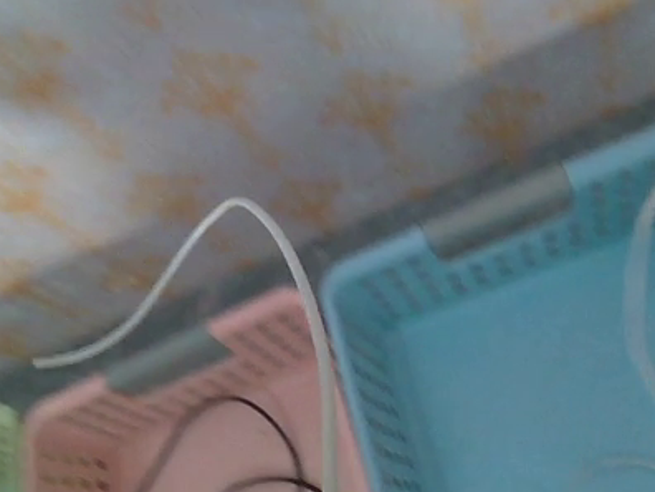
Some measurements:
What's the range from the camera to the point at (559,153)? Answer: 17.5 in
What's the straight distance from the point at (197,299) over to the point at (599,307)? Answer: 11.5 in
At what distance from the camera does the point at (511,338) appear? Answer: 15.3 in
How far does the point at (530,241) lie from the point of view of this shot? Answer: 14.4 in
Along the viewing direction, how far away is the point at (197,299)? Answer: 20.0 in
